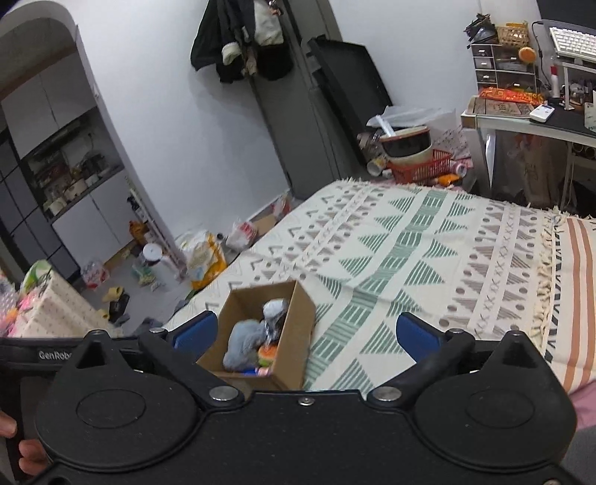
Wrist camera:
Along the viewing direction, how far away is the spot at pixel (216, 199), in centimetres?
About 163.3cm

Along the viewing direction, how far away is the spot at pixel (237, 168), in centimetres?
About 169.1cm

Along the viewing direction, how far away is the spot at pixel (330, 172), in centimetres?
About 166.7cm

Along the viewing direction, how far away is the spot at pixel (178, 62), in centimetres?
About 121.0cm

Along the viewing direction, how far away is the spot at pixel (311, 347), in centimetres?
About 47.1cm

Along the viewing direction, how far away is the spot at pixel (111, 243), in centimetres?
About 219.3cm

